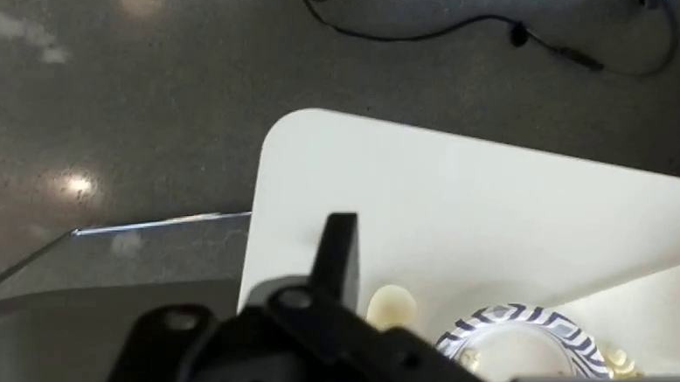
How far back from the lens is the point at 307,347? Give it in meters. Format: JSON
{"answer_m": 0.105}
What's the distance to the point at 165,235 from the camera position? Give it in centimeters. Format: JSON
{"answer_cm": 148.4}
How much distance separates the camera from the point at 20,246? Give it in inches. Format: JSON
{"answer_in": 62.1}
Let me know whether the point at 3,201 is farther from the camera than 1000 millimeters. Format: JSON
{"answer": true}
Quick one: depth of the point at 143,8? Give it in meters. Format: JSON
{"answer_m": 1.401}
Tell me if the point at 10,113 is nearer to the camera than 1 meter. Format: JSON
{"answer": false}
